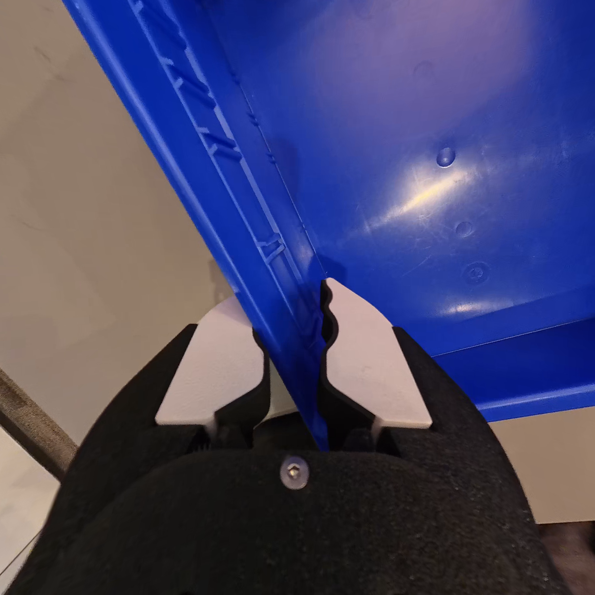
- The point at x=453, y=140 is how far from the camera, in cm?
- around 14.0 cm
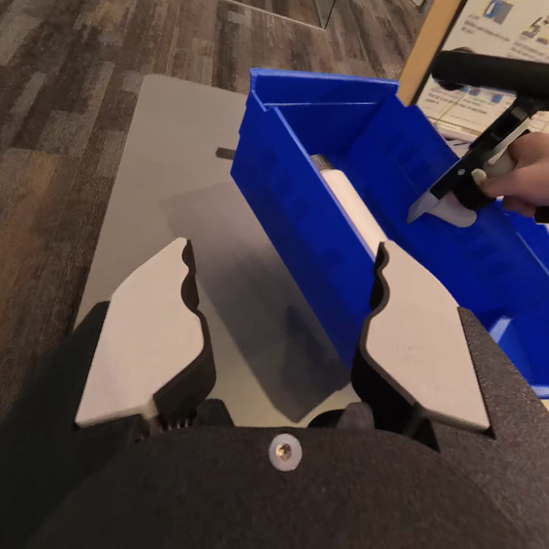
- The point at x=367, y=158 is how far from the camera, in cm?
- around 33.6 cm
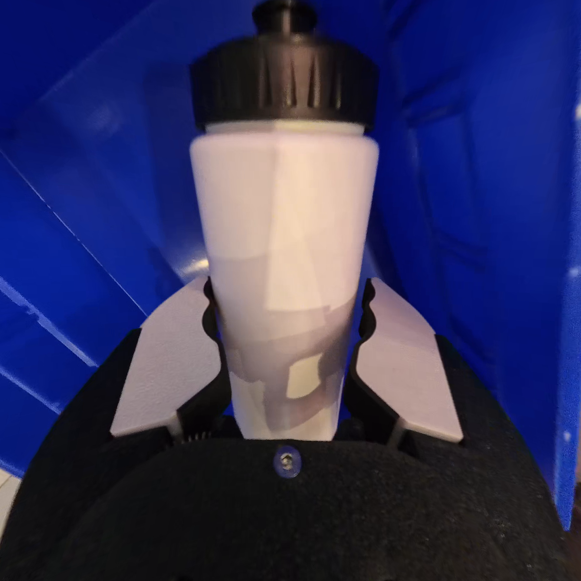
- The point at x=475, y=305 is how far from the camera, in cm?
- around 9.2 cm
